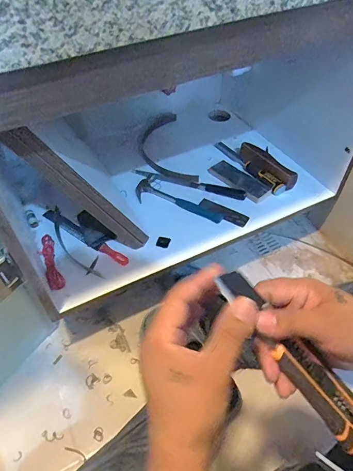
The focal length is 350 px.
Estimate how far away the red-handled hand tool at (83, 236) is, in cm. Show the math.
Edge pixels: (45, 212), (129, 260)
True span parallel to the image plane ≈ 23.7 cm
Span in the image = √((129 − 45)² + (260 − 212)²) = 97 px
Distance = focal length × true span / span in the image = 350 × 23.7 / 97 = 85.5 cm
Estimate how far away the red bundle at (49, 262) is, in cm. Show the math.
Edge pixels: (43, 236), (58, 290)
True span parallel to the image plane ≈ 12.9 cm
Span in the image = √((58 − 43)² + (290 − 236)²) = 56 px
Distance = focal length × true span / span in the image = 350 × 12.9 / 56 = 80.6 cm
